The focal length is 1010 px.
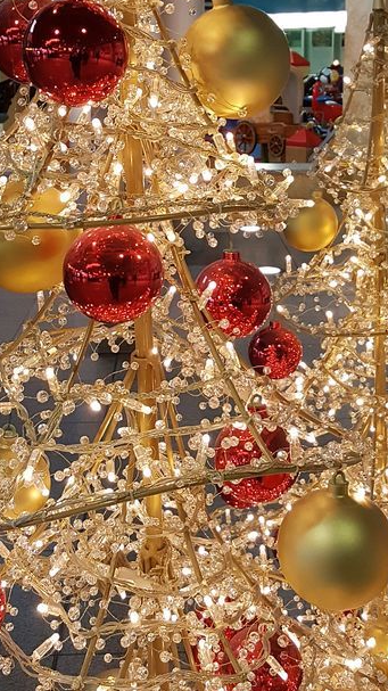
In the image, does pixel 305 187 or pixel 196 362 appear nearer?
pixel 196 362

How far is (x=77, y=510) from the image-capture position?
1.29 metres

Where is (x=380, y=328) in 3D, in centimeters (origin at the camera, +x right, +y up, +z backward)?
(39, 4, -211)

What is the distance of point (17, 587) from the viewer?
3574 millimetres

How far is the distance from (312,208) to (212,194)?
583 millimetres

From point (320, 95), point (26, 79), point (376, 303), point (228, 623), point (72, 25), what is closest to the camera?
point (72, 25)

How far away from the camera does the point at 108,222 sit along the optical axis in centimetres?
132

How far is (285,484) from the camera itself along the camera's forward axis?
158 cm

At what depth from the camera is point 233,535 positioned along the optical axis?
1822mm

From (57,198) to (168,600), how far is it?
0.66 metres

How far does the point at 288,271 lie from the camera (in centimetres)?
236

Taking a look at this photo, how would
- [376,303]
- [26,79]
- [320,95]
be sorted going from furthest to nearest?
[320,95] → [376,303] → [26,79]

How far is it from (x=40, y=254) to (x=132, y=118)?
0.77 feet

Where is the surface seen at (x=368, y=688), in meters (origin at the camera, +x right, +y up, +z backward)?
(0.27, -0.53, -1.63)

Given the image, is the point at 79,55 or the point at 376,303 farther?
the point at 376,303

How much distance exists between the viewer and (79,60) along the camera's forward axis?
4.06 feet

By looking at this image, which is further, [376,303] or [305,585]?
[376,303]

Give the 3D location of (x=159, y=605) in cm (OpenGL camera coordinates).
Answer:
(-6, -42, -170)

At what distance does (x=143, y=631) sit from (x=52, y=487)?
9.27 feet

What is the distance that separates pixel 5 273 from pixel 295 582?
1.93 feet

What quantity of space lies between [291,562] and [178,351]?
0.45 metres

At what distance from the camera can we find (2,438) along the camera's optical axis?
5.59ft

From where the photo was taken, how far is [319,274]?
219cm
